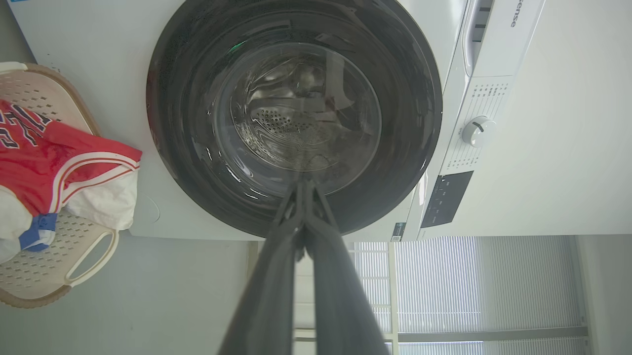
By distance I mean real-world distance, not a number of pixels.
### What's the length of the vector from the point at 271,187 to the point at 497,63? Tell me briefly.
They're about 0.470 meters apart.

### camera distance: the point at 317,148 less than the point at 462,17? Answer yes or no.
No.

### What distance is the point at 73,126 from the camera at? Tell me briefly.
That's 0.383 meters.

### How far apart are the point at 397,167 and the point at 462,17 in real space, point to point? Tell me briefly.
Straight line: 0.248 meters.

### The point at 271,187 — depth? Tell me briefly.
I'd say 0.532 meters.

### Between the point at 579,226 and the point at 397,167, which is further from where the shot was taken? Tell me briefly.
The point at 579,226 is further.

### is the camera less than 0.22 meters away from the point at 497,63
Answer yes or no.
No.

